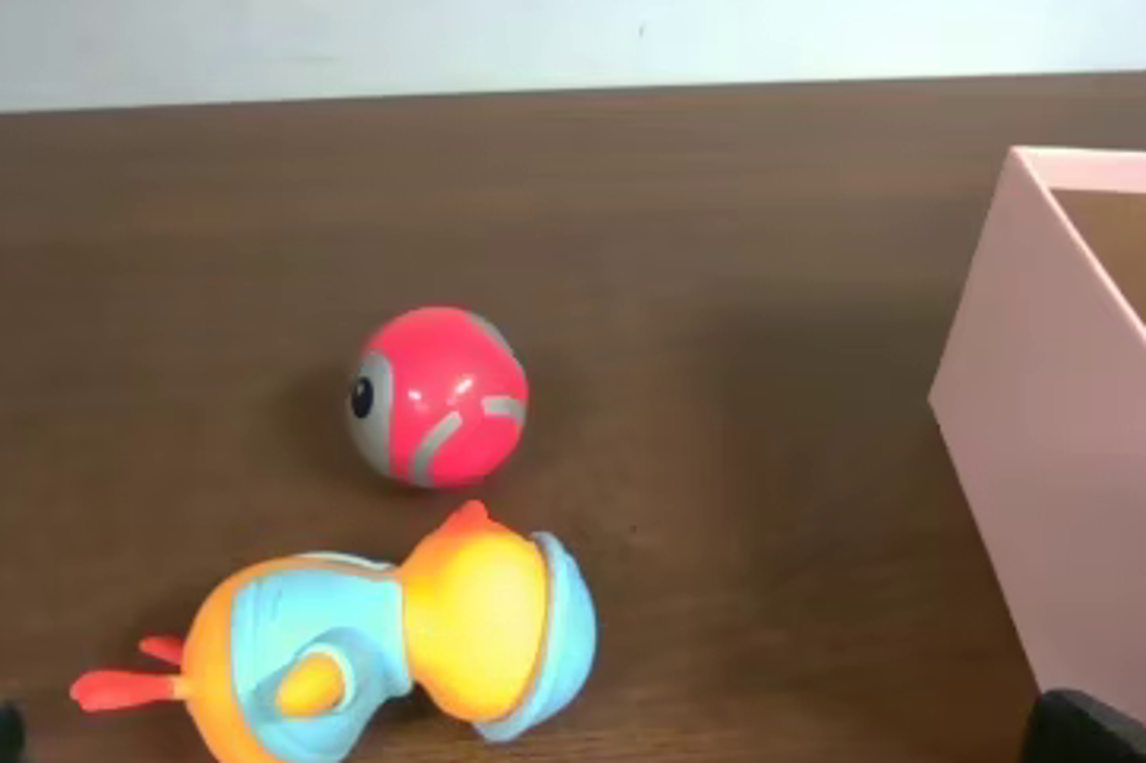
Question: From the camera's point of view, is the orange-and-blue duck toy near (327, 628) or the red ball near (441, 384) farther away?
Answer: red ball

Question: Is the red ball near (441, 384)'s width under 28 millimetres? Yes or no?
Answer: No.

